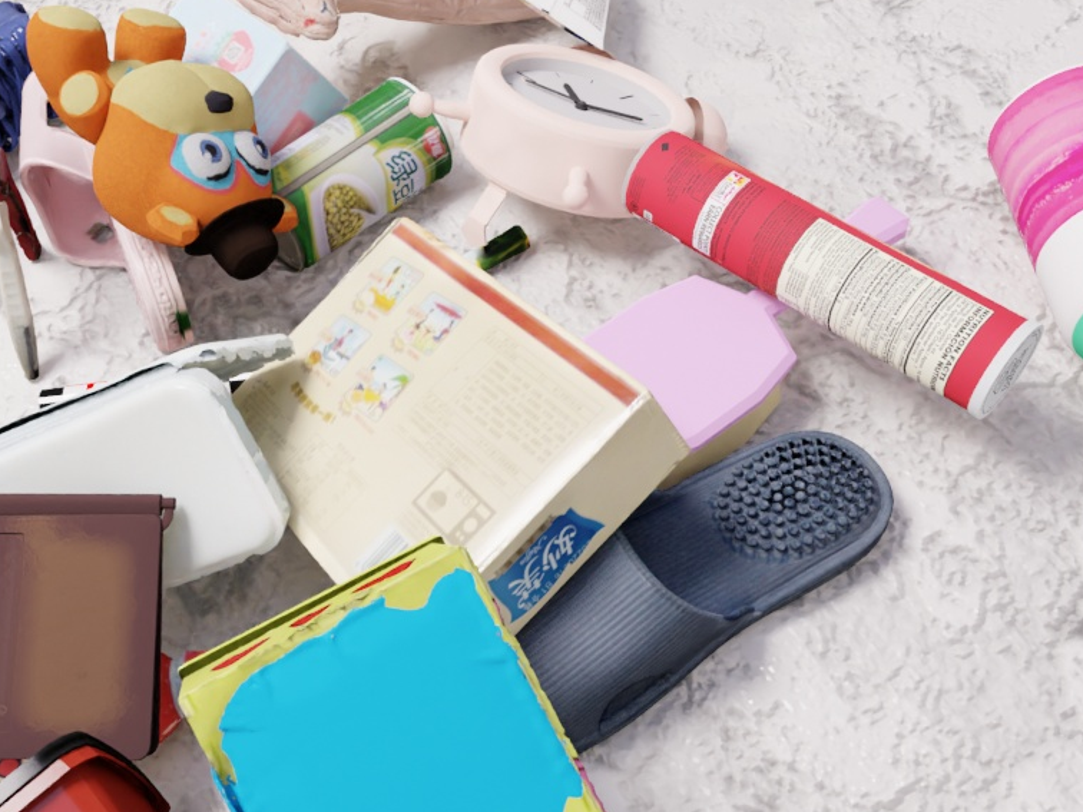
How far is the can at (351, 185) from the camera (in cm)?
78.9
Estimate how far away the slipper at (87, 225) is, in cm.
78.6
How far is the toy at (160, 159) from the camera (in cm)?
70.7
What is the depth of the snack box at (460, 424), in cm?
62.8
